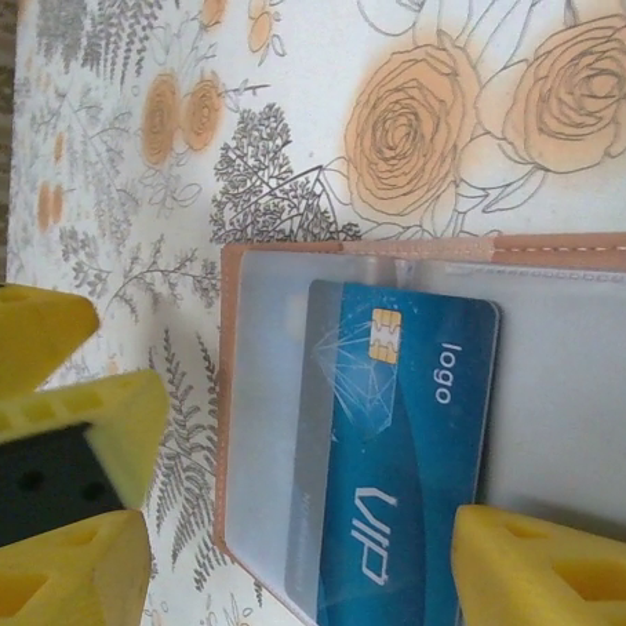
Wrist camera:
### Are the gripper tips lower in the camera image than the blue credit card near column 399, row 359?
Yes.

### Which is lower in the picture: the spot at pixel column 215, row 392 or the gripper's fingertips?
In the picture, the gripper's fingertips appear lower than the spot at pixel column 215, row 392.

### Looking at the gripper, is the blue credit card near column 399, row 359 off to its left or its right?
Right, that's it.

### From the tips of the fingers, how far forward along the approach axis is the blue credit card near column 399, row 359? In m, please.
Looks like 0.035 metres.

